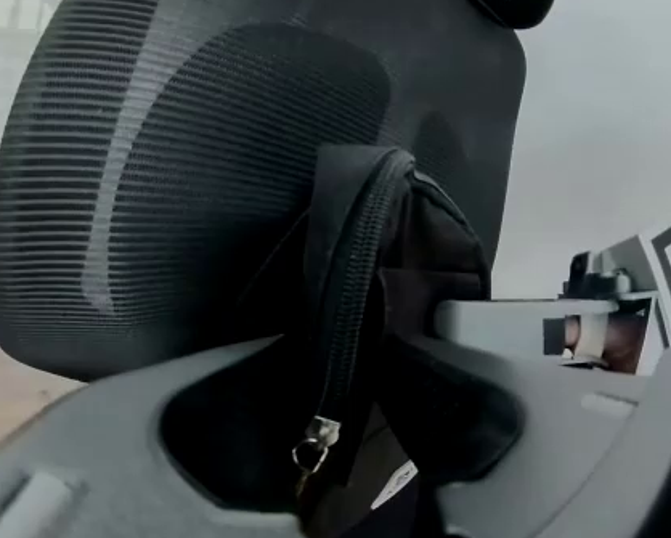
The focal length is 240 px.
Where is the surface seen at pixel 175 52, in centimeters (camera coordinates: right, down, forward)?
(-8.2, -10.3, 7.7)

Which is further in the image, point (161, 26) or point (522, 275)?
point (522, 275)

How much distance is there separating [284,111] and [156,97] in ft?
0.226

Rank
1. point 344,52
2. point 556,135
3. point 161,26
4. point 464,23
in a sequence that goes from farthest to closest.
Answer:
point 556,135
point 464,23
point 344,52
point 161,26

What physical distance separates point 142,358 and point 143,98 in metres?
0.139

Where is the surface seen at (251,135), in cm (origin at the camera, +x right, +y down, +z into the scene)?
(-4.6, -6.9, 11.2)

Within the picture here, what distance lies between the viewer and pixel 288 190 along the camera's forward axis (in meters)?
0.136

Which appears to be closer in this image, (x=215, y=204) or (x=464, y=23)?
(x=215, y=204)

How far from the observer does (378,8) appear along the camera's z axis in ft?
0.388

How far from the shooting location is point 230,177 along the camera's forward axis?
0.115 metres

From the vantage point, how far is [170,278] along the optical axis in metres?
0.116

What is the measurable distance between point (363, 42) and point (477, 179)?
0.643ft

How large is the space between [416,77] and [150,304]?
251 millimetres

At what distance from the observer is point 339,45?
11.7cm

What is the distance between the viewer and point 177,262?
11.5 cm

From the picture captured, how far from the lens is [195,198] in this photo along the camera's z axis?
0.109 metres

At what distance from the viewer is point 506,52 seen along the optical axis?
219 mm
